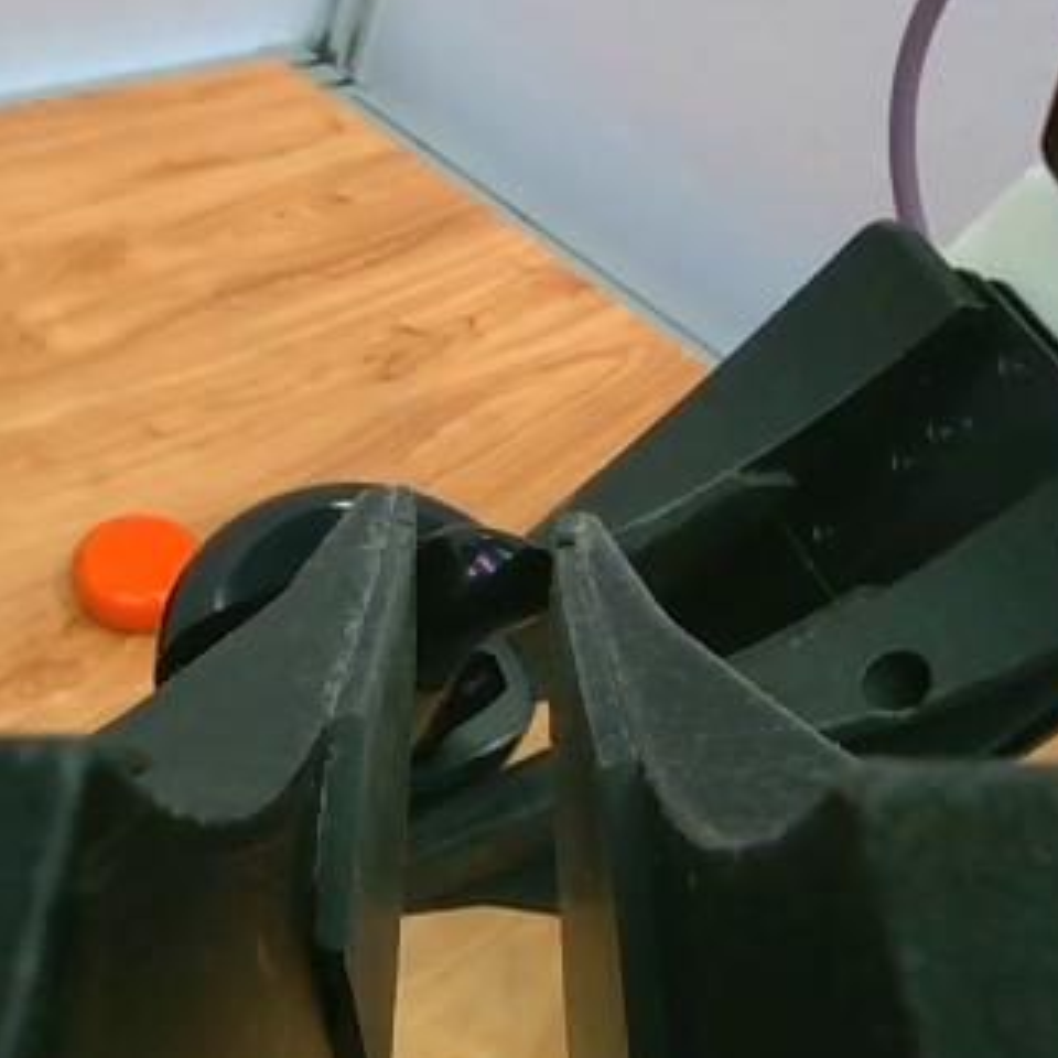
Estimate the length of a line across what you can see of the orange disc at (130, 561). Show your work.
Physical size ≈ 4.5 cm
Opposite edges: (102, 620), (152, 515)
Size in pixels = √((152 − 102)² + (620 − 515)²) = 116 px
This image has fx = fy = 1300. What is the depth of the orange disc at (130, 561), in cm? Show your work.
Distance = focal length × physical size / size in pixels = 1300 × 4.5 / 116 = 50.4 cm
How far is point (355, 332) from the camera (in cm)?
66.3
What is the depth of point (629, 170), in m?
0.846
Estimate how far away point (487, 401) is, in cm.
64.9
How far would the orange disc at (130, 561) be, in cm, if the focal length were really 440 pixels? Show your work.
Distance = focal length × physical size / size in pixels = 440 × 4.5 / 116 = 17.1 cm
